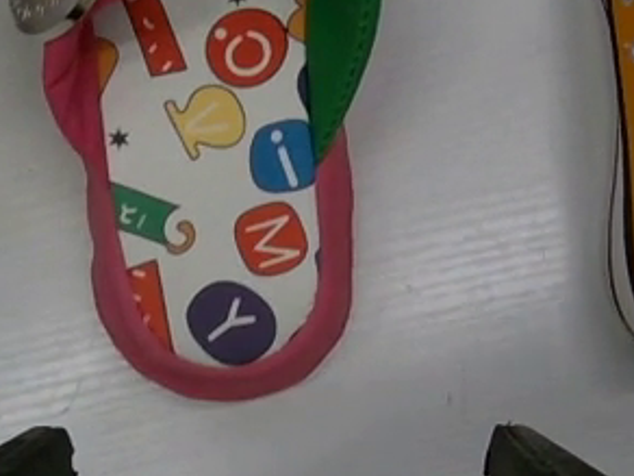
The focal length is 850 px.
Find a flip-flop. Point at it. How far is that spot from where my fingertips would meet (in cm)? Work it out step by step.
Where the fingertips would meet: pixel (278, 442), depth ~ 14.9 cm
Flip-flop: pixel (207, 66), depth ~ 26.3 cm
Forward = object depth - fingertip depth = 26.3 - 14.9 = 11.4 cm
Right of the fingertips ~ -2.7 cm
Down from the fingertips ~ -10.4 cm
Straight-line distance = sqrt(forward**2 + right**2 + down**2) = sqrt(11.4**2 + (-2.7)**2 + (-10.4)**2) = 15.7 cm
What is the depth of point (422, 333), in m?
0.30
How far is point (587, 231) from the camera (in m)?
0.30
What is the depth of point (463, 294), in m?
0.30
